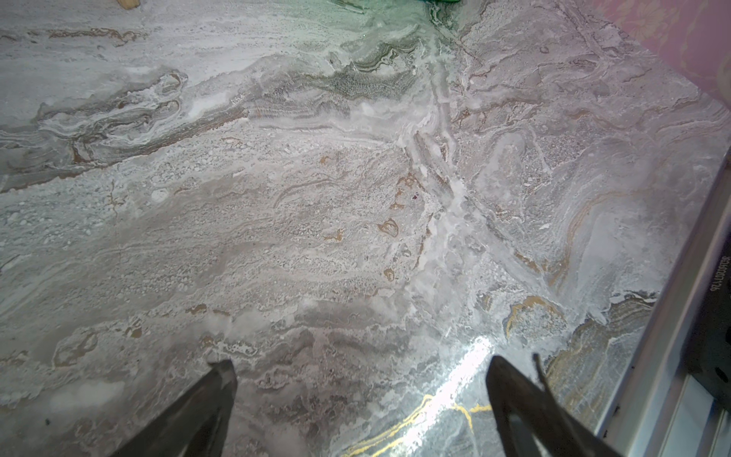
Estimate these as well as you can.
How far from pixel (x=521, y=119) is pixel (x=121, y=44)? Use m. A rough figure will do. Close to 0.38 m.
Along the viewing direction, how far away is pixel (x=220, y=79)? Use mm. I'd say 224 mm.
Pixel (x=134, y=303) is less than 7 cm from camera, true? No
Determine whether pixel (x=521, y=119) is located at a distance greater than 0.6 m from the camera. No
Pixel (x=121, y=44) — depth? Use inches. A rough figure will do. 9 in from the camera.
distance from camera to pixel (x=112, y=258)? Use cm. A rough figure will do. Roughly 16 cm.
